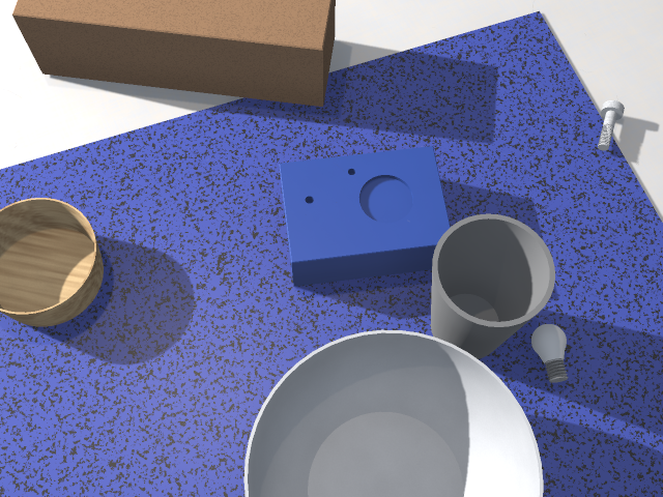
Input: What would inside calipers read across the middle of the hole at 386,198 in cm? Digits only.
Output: 3.5
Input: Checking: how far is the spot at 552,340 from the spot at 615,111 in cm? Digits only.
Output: 18.5
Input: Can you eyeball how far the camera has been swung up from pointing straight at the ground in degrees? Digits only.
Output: 24
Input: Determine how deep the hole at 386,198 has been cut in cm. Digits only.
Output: 0.3
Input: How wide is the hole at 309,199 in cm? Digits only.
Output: 0.5
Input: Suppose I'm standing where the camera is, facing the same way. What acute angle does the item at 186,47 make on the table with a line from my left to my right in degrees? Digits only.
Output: 8
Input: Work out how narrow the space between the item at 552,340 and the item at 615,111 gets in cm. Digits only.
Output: 14.2
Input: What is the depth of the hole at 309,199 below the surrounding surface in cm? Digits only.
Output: 0.7
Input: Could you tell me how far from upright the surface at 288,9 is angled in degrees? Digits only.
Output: 90
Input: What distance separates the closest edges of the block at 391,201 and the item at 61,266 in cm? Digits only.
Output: 12.0
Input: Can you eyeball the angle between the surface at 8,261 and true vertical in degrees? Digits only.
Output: 90
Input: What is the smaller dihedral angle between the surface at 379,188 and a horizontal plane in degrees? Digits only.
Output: 0
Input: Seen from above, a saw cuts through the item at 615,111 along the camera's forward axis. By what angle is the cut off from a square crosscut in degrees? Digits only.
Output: 70
